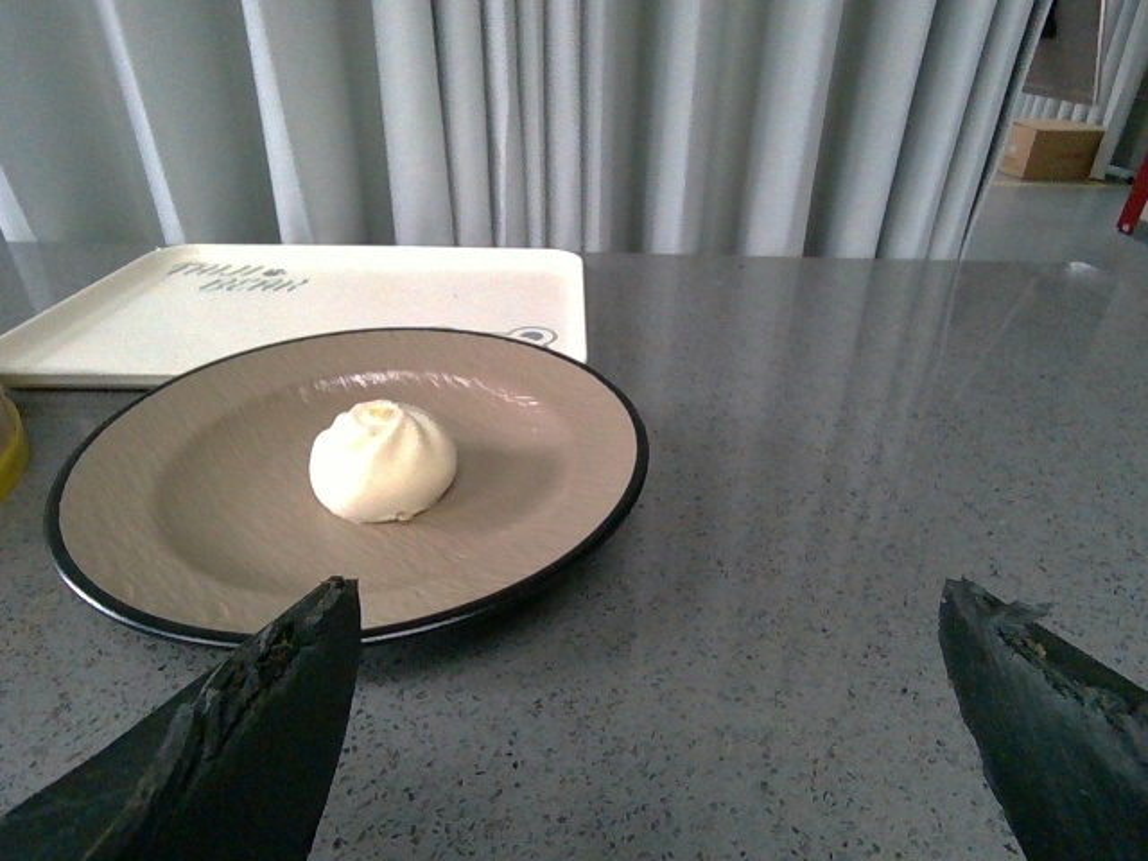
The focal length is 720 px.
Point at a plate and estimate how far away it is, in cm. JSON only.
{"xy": [189, 528], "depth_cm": 26.6}
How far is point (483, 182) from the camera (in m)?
0.670
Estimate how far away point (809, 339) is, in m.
0.523
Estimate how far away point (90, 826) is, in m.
0.061
